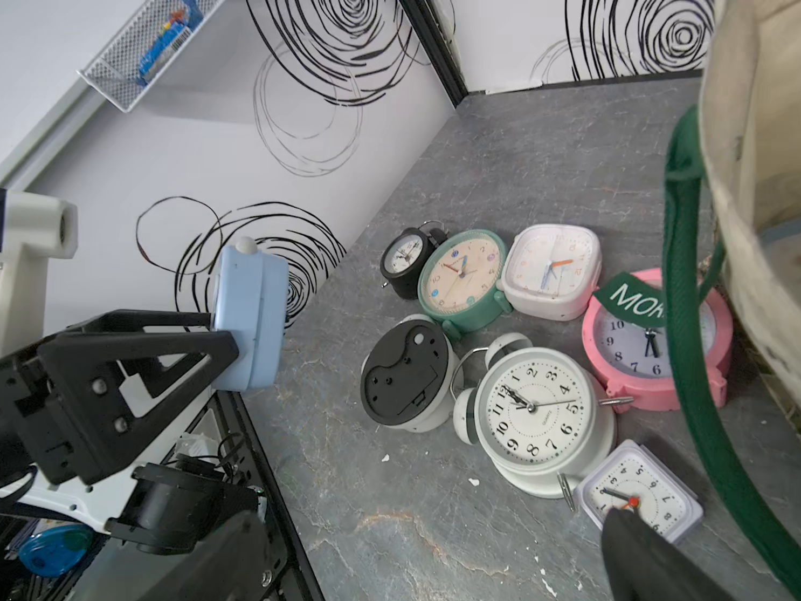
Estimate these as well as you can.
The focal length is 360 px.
Input: Left or right: which way does the green handle seen at [688, 364] travel to reach the loose clocks seen at [537, 414] in this shot?
Output: Left.
Input: With the loose clocks seen at [537, 414] as the destination, does the green handle seen at [688, 364] travel closer to the camera or farther from the camera?
Output: Farther.
